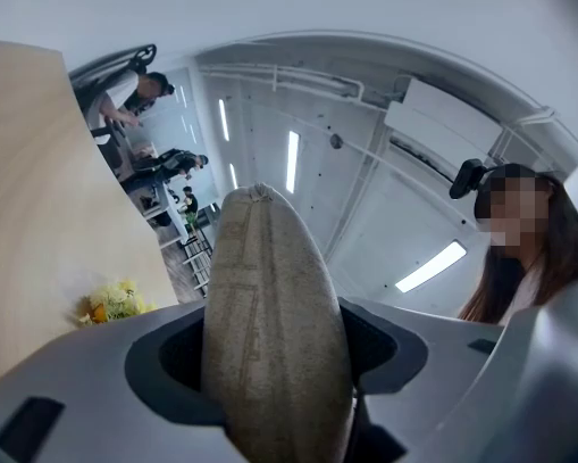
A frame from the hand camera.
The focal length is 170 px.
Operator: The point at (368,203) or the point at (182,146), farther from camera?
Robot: point at (182,146)
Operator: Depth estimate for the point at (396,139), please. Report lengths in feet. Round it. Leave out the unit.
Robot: 5
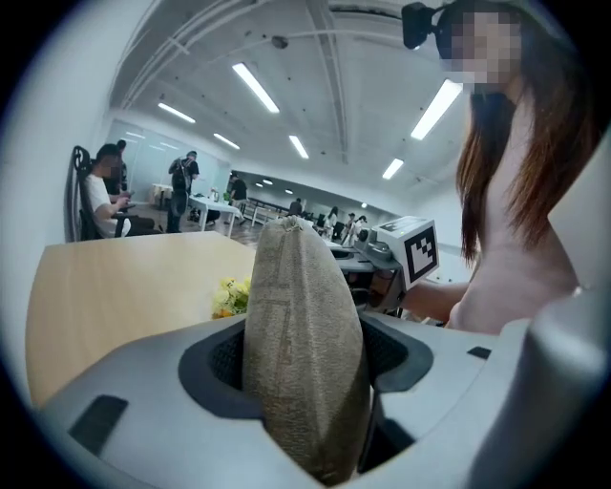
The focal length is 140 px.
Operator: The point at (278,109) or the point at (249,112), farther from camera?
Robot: point at (249,112)
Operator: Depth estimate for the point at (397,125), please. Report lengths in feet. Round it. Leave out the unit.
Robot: 7
